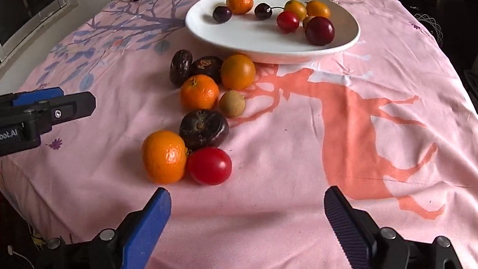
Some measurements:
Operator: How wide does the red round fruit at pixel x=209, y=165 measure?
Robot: 3.5cm
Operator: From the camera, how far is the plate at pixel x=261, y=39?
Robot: 27.9cm
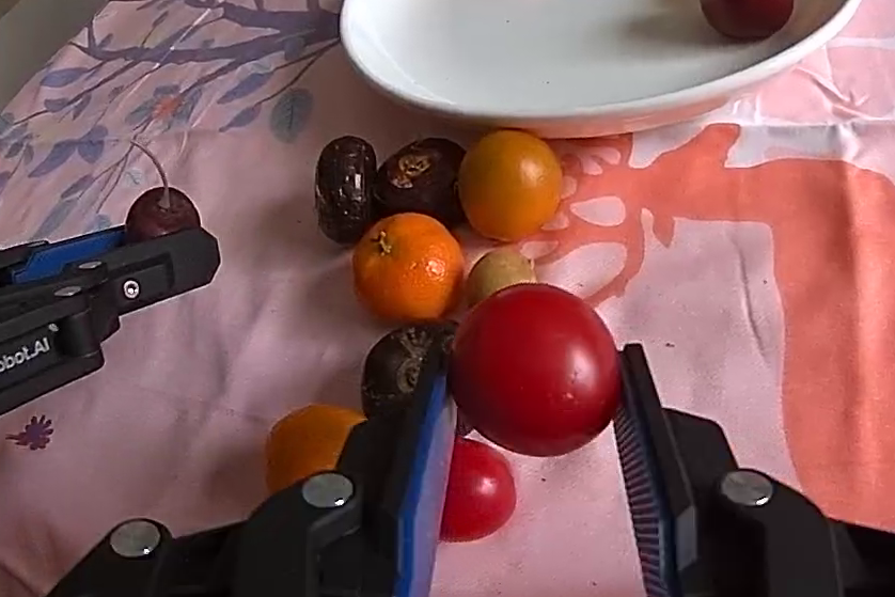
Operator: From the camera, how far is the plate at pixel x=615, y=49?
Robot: 28.6cm
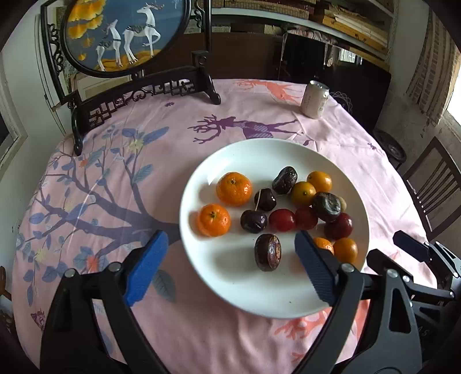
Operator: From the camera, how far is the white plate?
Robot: 18.3cm
